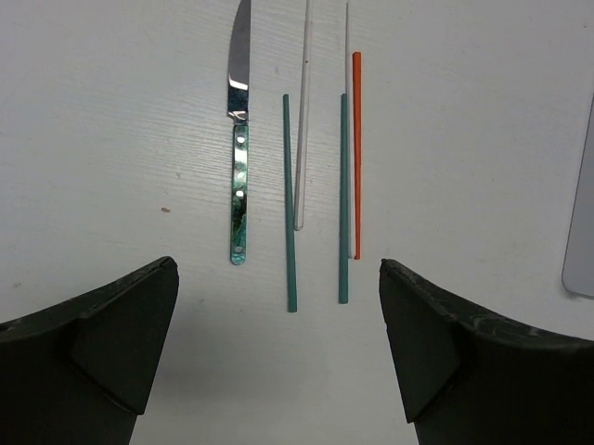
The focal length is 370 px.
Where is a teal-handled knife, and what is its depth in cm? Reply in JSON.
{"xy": [238, 97], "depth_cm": 30.4}
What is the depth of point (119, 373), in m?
0.100
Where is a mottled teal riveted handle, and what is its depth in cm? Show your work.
Pixel: (239, 130)
Edges: (237, 264), (241, 124)
Span in pixels = sqrt((241 - 237)^2 + (264 - 124)^2) = 140 px
Actual span: about 11.6 cm
Depth = focal length * actual span / span in pixels = 370 * 11.6 / 140 = 30.7 cm
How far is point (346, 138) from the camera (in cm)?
32.8
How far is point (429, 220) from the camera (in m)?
0.349
